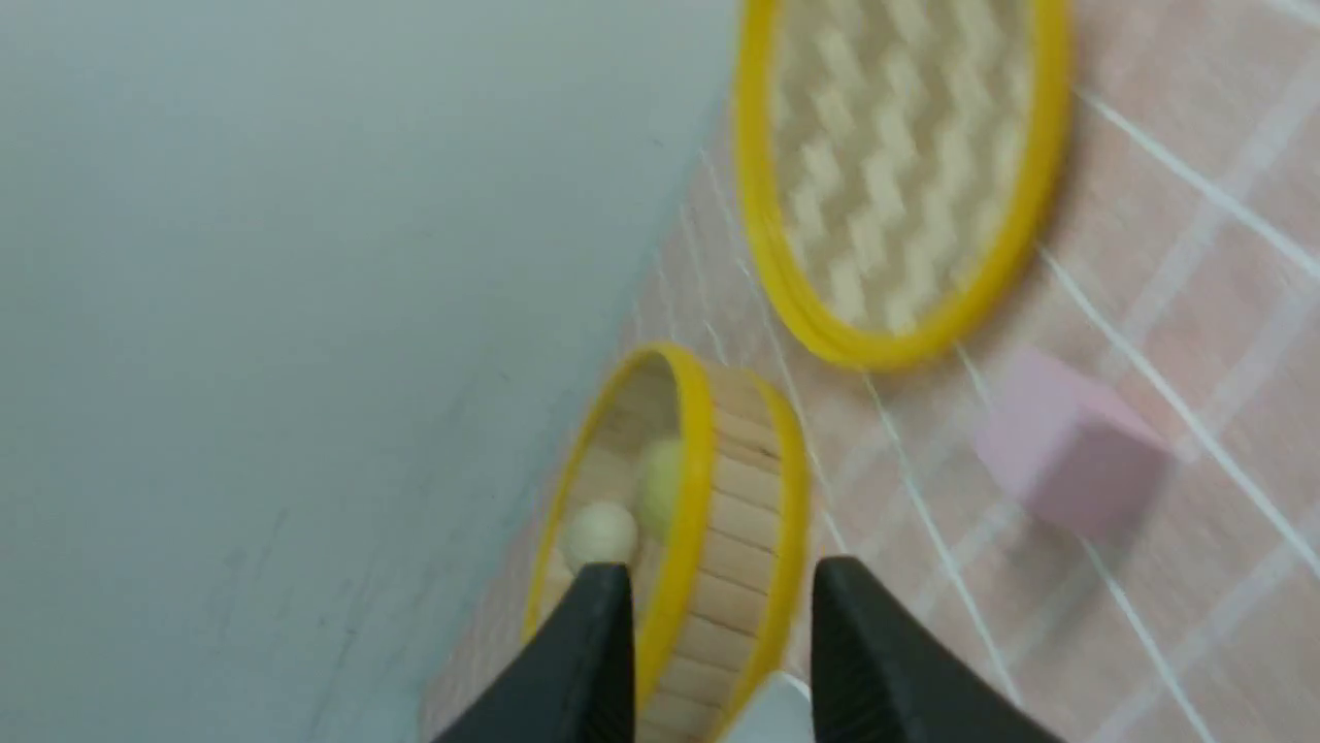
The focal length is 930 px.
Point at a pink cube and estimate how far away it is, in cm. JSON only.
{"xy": [1075, 455], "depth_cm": 26.4}
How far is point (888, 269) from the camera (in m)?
0.417
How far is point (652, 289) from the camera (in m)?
0.779
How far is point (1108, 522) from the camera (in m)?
0.280
